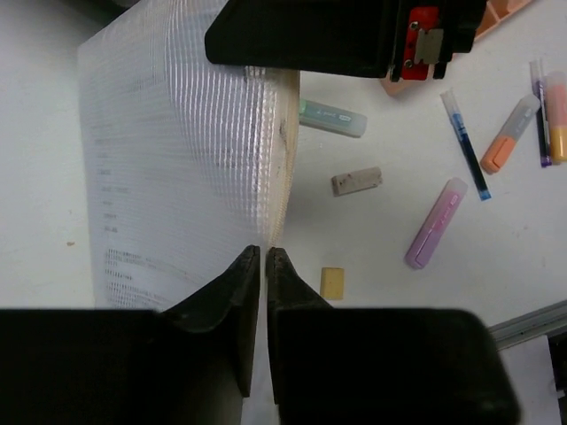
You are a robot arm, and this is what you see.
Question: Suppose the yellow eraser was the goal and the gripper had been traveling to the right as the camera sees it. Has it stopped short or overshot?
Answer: stopped short

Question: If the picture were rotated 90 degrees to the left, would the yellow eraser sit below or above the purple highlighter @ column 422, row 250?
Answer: below

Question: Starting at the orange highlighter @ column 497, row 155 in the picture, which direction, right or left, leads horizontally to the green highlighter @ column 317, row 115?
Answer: left

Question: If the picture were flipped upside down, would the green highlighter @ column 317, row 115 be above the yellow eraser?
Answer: no

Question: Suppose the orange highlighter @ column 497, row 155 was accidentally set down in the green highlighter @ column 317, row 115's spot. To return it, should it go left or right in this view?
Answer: right

